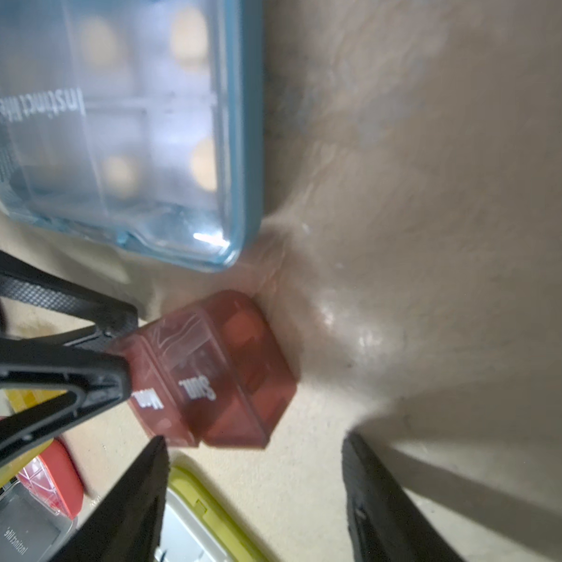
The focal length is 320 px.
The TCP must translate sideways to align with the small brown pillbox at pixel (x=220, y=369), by 0.010 metres to the left.
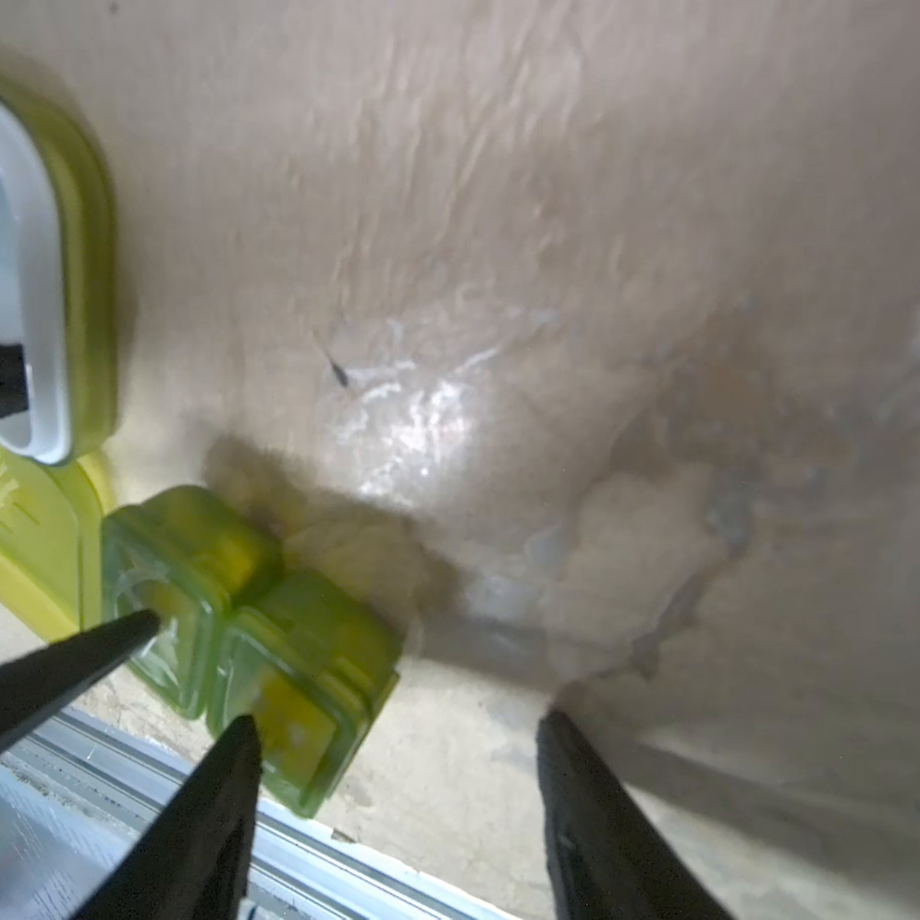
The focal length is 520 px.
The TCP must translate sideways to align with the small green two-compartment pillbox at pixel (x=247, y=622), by 0.029 metres to the left.
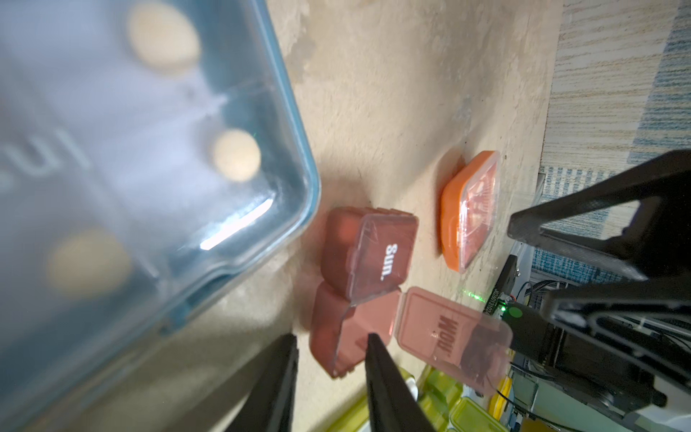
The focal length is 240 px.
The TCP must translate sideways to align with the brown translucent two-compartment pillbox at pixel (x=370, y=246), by 0.013 metres to the right.
